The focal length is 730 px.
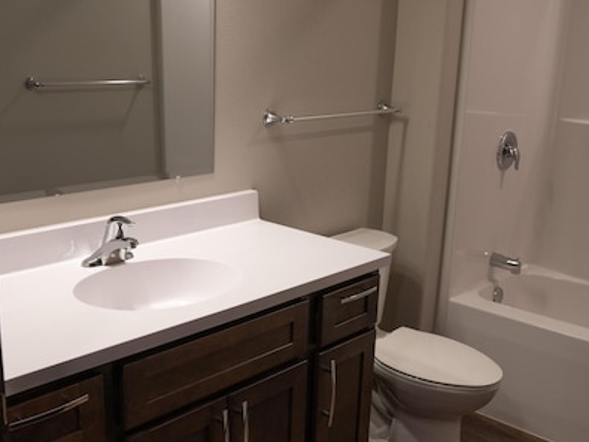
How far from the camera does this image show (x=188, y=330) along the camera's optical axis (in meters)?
1.53

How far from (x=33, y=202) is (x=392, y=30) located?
149cm

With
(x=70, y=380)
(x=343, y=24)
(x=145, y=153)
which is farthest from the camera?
(x=343, y=24)

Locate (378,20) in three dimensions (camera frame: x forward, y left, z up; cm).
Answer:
(267, -30, 73)

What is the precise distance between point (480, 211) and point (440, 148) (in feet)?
1.35

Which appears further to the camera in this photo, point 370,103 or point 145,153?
point 370,103

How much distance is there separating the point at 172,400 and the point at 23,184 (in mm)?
674

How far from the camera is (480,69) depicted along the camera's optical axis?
2774mm

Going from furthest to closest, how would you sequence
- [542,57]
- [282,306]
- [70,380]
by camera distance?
[542,57]
[282,306]
[70,380]

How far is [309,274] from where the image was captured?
1854 millimetres

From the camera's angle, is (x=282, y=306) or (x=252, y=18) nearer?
(x=282, y=306)

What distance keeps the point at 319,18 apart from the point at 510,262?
4.45ft

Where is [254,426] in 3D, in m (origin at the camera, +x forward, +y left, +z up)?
(1.77, 0.10, -0.50)

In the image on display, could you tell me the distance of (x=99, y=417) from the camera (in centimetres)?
141

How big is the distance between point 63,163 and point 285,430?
0.88m

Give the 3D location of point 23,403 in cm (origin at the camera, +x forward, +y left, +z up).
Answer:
(128, 47, -32)

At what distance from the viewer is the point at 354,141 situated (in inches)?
106

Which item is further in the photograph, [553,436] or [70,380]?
[553,436]

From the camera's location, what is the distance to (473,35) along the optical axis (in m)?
2.69

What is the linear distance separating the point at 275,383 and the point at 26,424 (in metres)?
0.65

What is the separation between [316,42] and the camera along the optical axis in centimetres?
245

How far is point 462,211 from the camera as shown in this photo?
2.89 meters

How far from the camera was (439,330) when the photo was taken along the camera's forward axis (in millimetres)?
2958
